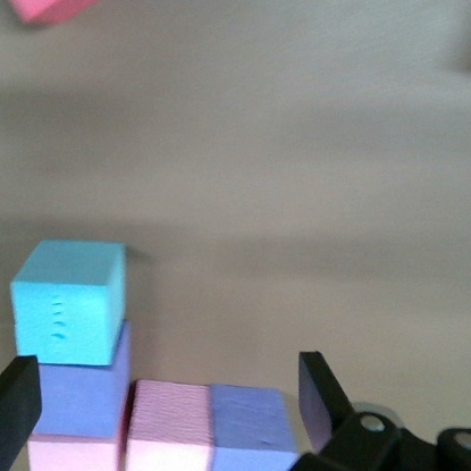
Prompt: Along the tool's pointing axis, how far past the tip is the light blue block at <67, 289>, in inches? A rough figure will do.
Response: About 4in.

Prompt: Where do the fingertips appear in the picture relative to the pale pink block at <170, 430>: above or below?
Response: Above.

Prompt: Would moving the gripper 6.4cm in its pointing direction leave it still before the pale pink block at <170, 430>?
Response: Yes.

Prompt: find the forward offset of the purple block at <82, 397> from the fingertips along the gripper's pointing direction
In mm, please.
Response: About 122mm.

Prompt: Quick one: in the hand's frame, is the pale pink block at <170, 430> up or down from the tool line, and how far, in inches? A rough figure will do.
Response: 5in down.

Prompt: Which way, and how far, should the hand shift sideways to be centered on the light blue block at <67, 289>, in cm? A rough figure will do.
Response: 7cm to the left.

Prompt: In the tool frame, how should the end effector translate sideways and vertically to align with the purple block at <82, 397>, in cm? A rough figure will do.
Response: 7cm to the left, then 9cm down.

